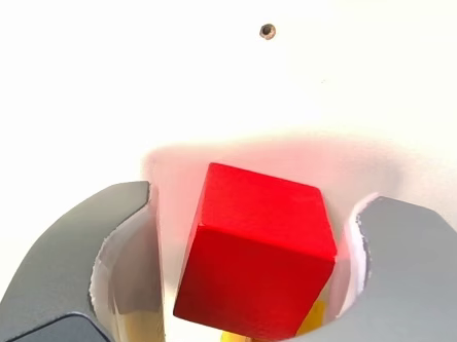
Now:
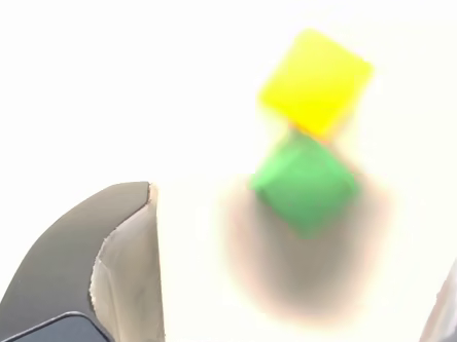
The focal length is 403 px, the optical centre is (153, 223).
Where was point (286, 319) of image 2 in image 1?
out of view
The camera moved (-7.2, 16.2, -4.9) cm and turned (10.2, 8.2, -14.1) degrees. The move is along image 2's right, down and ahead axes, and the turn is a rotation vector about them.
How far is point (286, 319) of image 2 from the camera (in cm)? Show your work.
In image 1: out of view, so can't triangulate
Depth by eye ≈ 28.0 cm
